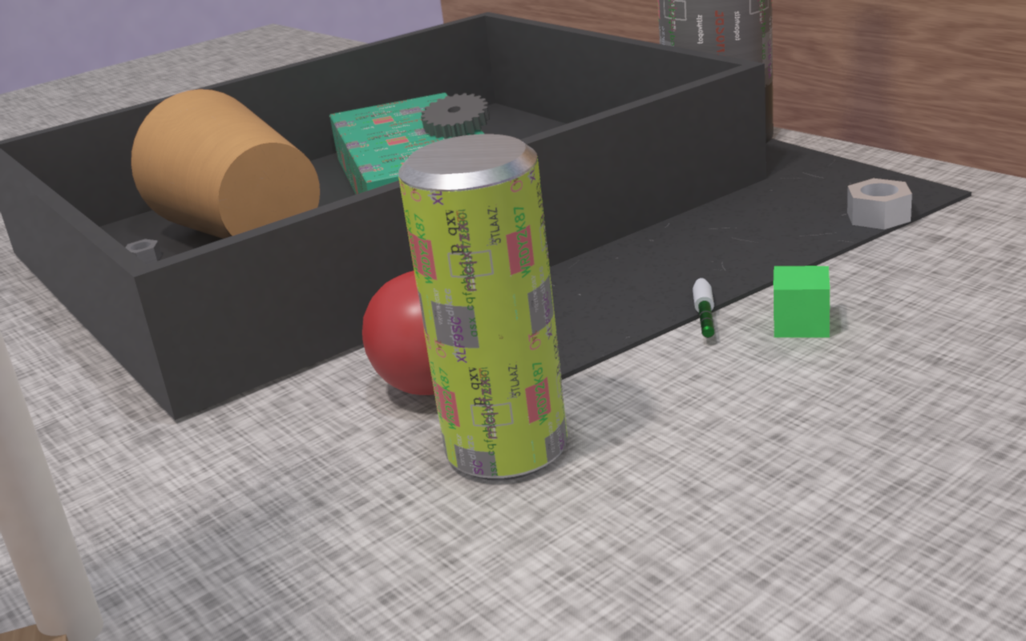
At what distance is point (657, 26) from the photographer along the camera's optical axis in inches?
48.93

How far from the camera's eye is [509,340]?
0.441m

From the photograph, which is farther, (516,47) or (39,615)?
(516,47)

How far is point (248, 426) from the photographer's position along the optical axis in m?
0.536

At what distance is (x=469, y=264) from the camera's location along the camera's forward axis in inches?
16.75

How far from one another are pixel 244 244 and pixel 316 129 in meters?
0.343

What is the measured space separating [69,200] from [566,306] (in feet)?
1.224

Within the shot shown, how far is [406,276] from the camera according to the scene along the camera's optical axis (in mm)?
527

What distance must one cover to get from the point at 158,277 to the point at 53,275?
0.638ft

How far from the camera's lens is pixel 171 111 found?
709 millimetres

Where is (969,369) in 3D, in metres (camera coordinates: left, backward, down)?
(-0.203, -0.510, 0.022)

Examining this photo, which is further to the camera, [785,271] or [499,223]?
[785,271]

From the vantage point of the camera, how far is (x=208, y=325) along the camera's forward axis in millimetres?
539

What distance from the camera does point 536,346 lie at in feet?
1.475

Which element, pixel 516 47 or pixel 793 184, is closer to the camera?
pixel 793 184

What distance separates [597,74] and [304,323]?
1.157ft

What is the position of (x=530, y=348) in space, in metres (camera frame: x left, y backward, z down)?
(-0.007, -0.447, 0.011)
